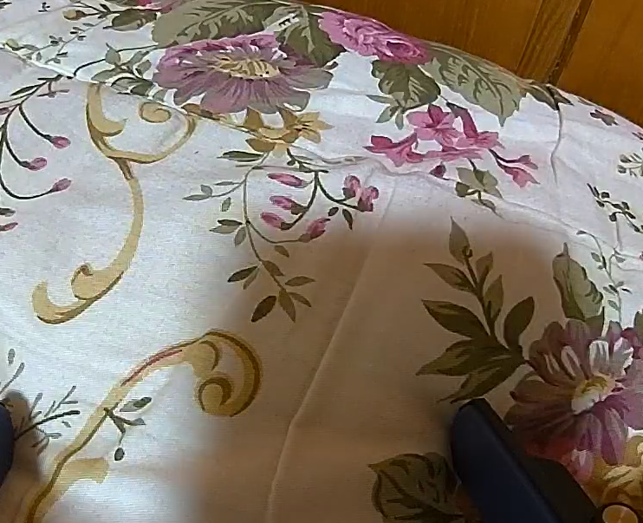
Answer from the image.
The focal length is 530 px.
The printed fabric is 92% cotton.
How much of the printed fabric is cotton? 92%
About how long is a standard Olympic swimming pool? An Olympic swimming pool is 50 metres long.
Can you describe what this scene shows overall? A pale fabric with a printed botanical pattern is spread across most of the view, with a few creases and a soft shadow over it. Brown wood is visible at the top right, and dark gripper parts poke in at the lower edges.
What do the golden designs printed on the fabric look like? They are curling scrolls with spiral ends, a bit like ornate flourishes.
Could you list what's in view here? Flower-printed fabric, brown wooden surface, dark gripper parts
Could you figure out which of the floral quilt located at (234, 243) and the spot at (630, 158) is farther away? That's the spot at (630, 158).
